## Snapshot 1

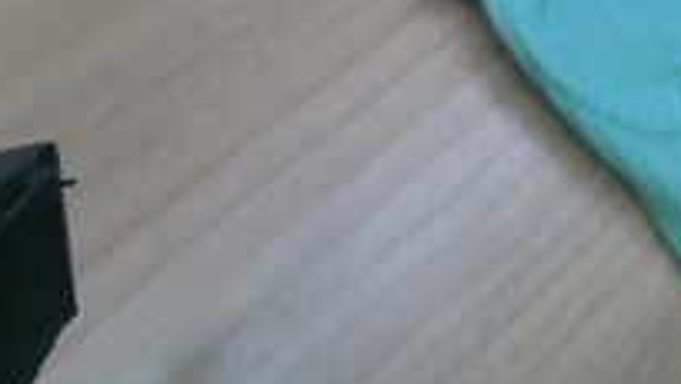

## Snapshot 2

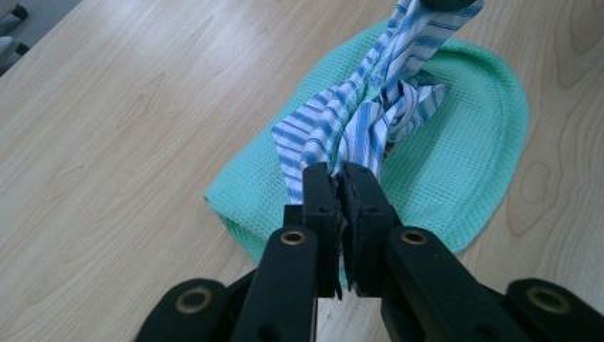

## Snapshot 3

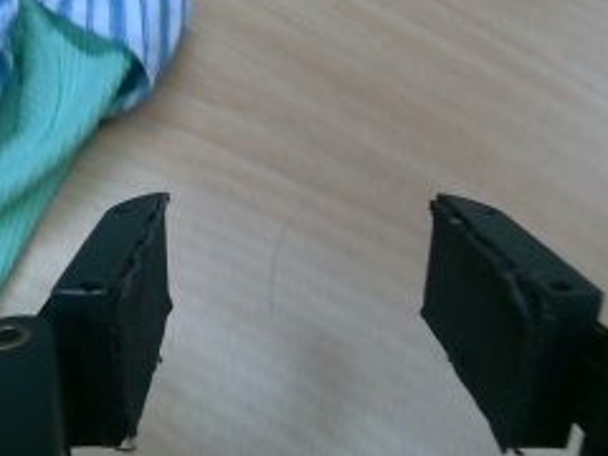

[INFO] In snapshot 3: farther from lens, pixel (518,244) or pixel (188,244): pixel (188,244)
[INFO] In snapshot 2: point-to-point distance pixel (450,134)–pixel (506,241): 6 cm
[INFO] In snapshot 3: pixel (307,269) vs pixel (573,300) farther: pixel (307,269)
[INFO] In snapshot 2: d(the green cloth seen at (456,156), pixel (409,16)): 9 cm
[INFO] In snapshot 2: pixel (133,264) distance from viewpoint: 19 cm
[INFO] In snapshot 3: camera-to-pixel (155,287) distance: 9 cm
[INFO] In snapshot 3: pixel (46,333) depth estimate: 6 cm
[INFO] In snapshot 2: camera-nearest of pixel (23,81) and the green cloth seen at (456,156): the green cloth seen at (456,156)
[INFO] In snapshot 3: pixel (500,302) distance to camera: 8 cm
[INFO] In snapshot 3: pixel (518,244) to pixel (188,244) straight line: 9 cm
